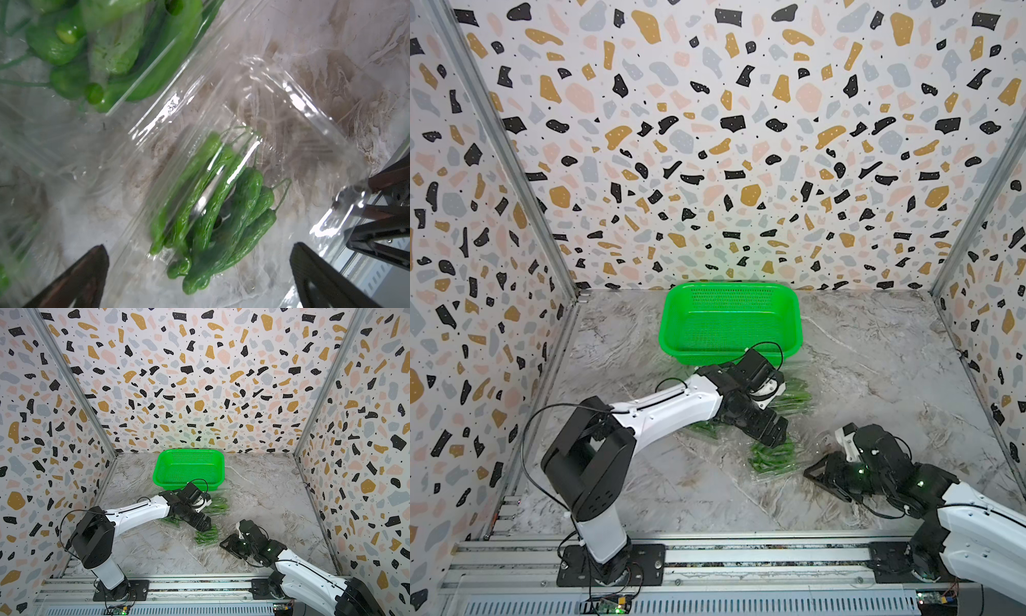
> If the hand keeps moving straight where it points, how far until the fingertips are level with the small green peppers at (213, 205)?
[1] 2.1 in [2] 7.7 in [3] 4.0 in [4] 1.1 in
1
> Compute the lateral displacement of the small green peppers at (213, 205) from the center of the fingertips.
Right: 0.4 in.
